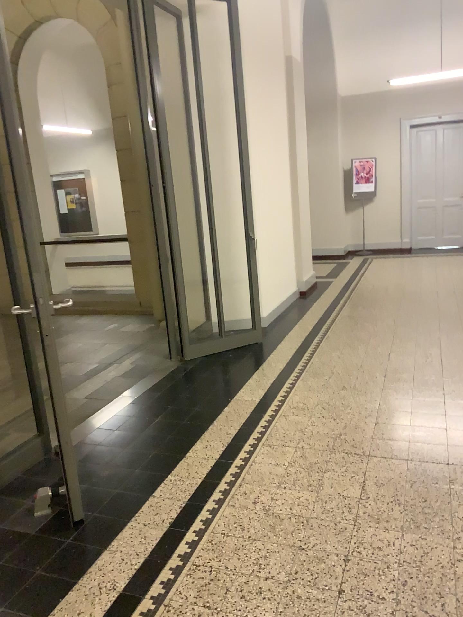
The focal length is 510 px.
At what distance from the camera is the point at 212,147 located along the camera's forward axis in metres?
4.52

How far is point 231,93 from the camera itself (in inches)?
177

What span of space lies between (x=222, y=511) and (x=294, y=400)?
4.30ft

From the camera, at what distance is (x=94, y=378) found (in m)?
4.27

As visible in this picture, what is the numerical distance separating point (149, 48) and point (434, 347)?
339cm

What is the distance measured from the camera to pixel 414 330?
4.87 m

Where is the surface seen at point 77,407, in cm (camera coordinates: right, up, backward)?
(-111, -77, -373)

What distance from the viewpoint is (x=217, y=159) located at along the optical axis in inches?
179

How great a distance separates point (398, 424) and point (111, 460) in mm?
1716

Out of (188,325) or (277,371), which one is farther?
(188,325)

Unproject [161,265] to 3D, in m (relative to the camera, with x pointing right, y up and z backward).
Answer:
(-0.61, 0.32, -4.52)

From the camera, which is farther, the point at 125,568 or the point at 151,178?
the point at 151,178

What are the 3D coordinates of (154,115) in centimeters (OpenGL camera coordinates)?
(-62, 152, -418)

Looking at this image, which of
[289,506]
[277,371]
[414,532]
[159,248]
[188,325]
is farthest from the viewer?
[188,325]

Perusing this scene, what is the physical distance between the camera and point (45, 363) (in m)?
2.24

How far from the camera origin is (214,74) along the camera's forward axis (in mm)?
4395

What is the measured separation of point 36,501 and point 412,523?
1.77 m

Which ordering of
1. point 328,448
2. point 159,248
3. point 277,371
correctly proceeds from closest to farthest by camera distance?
point 328,448, point 277,371, point 159,248

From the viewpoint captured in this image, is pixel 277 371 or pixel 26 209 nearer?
pixel 26 209

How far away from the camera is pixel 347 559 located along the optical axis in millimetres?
2047

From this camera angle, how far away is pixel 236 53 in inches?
175

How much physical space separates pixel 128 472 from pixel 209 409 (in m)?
0.89

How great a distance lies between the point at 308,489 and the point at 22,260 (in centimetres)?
200
